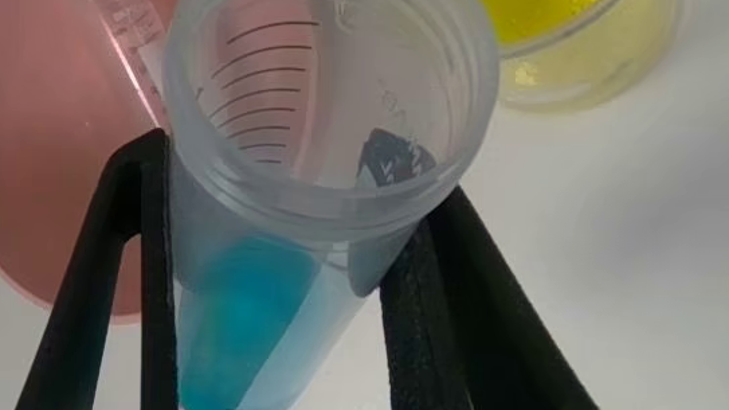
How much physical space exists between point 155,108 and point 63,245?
6.6 cm

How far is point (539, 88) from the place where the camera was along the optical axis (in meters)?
0.312

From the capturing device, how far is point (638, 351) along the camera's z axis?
0.304m

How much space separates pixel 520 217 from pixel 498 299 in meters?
0.225

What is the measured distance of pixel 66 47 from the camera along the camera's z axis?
0.333 metres

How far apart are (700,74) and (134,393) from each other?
0.249m

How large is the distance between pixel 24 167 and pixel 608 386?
226 mm

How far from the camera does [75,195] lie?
337mm

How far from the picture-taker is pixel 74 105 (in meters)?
0.342

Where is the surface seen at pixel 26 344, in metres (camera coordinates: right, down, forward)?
(-0.157, 0.065, 0.383)

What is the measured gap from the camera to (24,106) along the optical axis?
328mm

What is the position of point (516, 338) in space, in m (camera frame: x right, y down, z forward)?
(0.015, 0.013, 0.092)

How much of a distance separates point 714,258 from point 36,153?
24.4cm

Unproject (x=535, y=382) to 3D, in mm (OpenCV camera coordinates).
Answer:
(16, 17, 87)

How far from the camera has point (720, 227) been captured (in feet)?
0.981

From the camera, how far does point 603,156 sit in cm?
31.1

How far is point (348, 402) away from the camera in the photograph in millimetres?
335

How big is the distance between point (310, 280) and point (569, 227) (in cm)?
21.9
